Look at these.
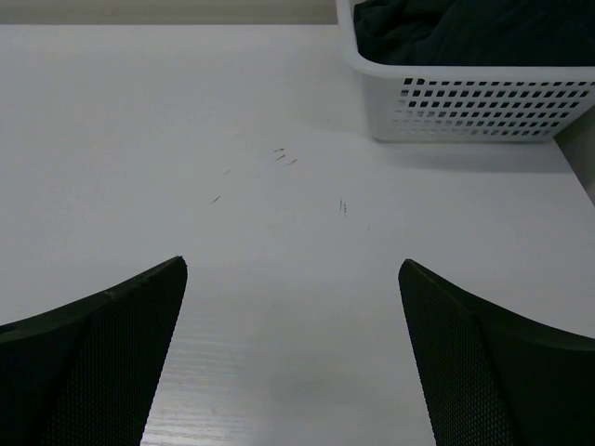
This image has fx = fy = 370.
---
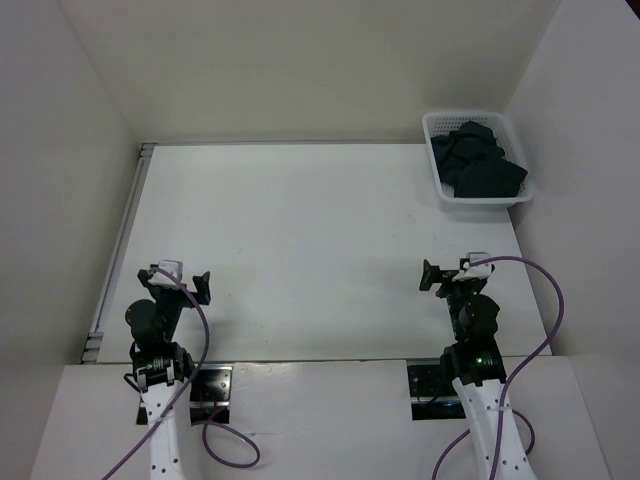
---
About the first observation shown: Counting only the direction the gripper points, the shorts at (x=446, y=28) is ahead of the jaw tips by 280 millimeters.
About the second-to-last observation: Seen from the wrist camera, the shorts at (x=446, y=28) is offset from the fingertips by 138 millimeters to the right.
